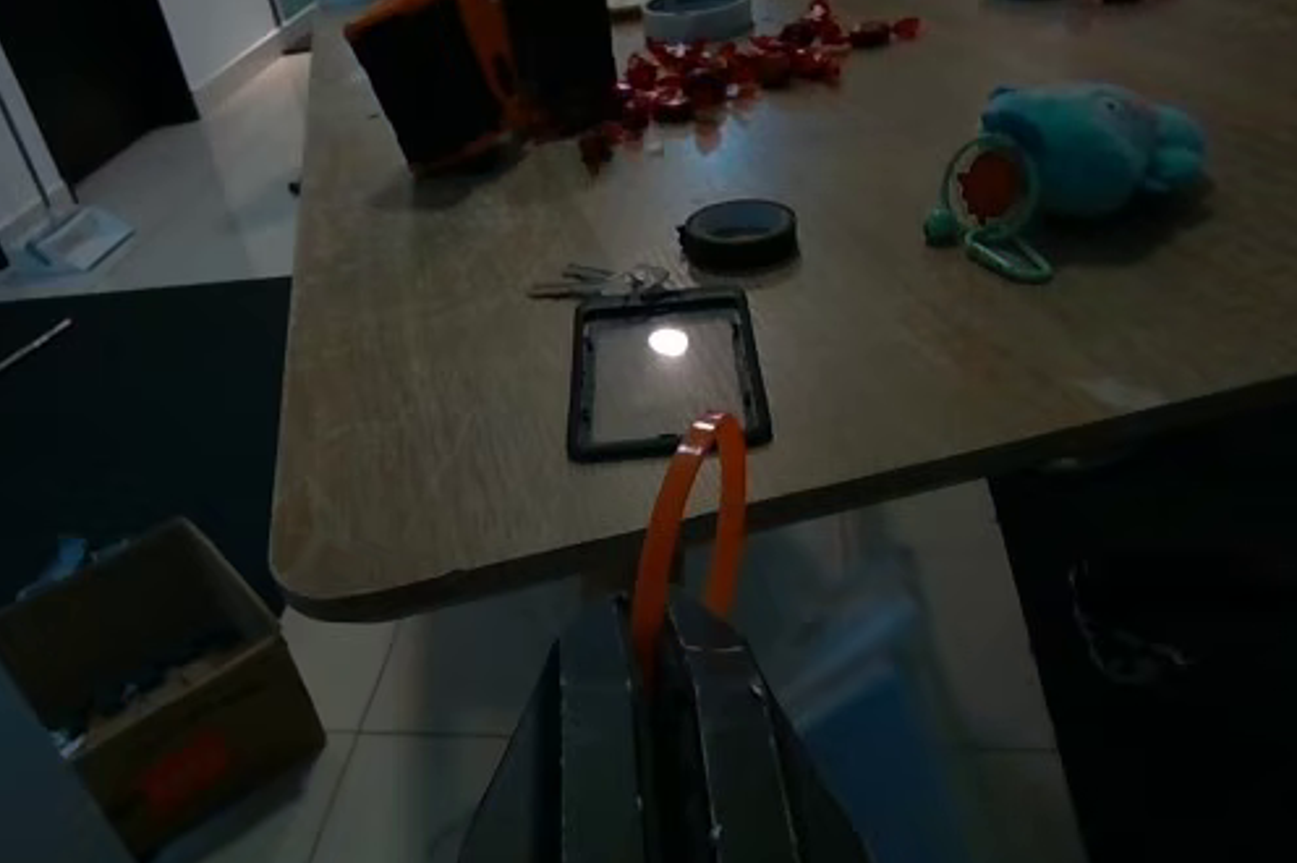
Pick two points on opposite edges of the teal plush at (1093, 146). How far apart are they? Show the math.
True span ≈ 5.2 cm
Edges: (1093, 84), (1093, 215)
Apparent span = 215 - 84 = 131 px
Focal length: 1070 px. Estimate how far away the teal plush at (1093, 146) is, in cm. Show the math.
Distance = focal length · true span / apparent span = 1070 · 5.2 / 131 = 42.5 cm
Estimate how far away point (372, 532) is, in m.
0.34
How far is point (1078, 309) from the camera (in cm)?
38.8
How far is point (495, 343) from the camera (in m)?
0.43
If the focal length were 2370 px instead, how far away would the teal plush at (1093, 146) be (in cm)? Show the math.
Distance = focal length · true span / apparent span = 2370 · 5.2 / 131 = 94.1 cm
